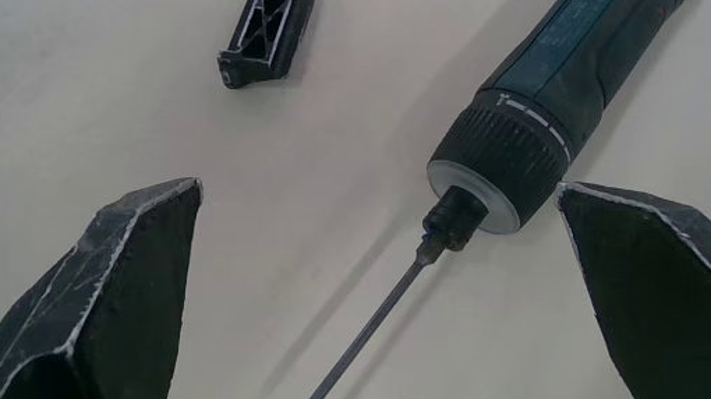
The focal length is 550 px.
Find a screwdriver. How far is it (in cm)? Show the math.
Position in the image: (512, 144)
Edges: (455, 122), (553, 189)
Span in pixels = sqrt((553 - 455)**2 + (189 - 122)**2) = 119 px
True span ~ 3.4 cm
Distance = focal length * true span / span in pixels = 550 * 3.4 / 119 = 15.7 cm
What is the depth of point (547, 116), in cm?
15.9
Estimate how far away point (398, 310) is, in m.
0.161
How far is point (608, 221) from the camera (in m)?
0.086
